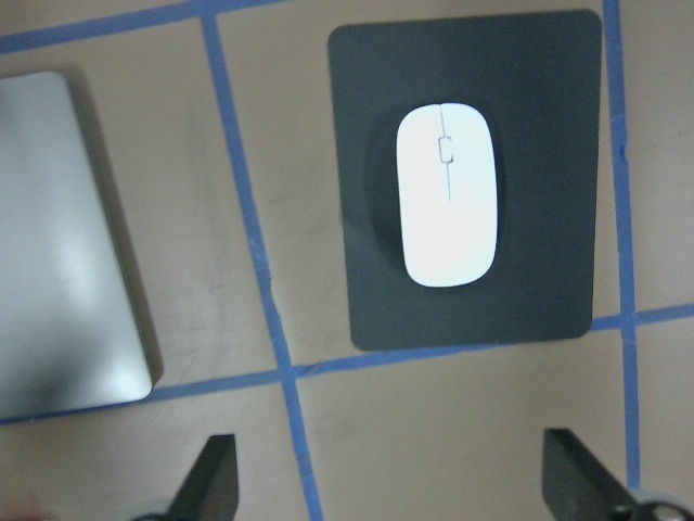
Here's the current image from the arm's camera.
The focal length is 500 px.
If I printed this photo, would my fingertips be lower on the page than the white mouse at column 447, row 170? yes
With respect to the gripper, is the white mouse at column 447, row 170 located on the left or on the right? right
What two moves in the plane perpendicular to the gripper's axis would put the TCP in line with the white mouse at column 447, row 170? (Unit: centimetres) right: 4.6 cm and up: 9.9 cm
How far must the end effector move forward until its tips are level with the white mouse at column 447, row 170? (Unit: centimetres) 15.0 cm
